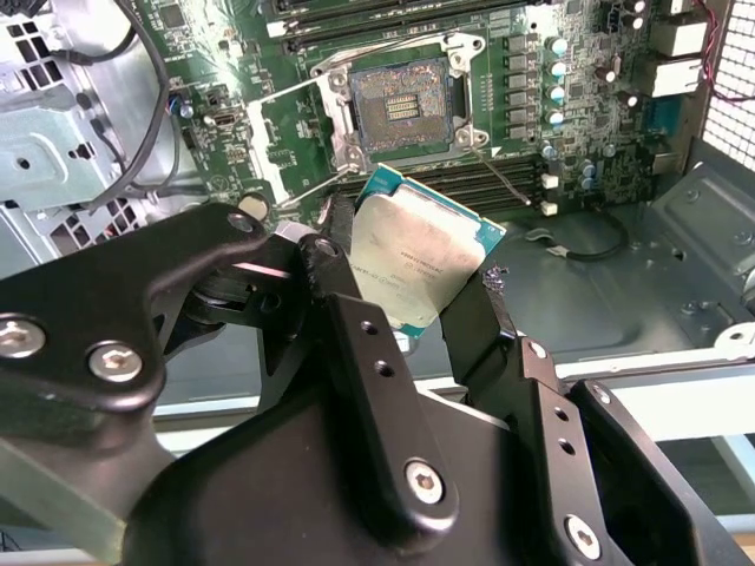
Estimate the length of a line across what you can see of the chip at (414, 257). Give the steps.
Actual size ≈ 3.9 cm
Endpoints: (353, 220), (462, 286)
Apparent size = sqrt((462 - 353)^2 + (286 - 220)^2) = 127 px
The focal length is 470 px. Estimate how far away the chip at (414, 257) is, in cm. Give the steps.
Depth = focal length * actual size / apparent size = 470 * 3.9 / 127 = 14.4 cm
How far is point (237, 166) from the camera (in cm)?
31.5
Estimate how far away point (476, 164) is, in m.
0.309
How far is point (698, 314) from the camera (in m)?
0.225
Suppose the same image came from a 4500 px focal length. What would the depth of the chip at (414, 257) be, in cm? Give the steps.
Depth = focal length * actual size / apparent size = 4500 * 3.9 / 127 = 138.2 cm
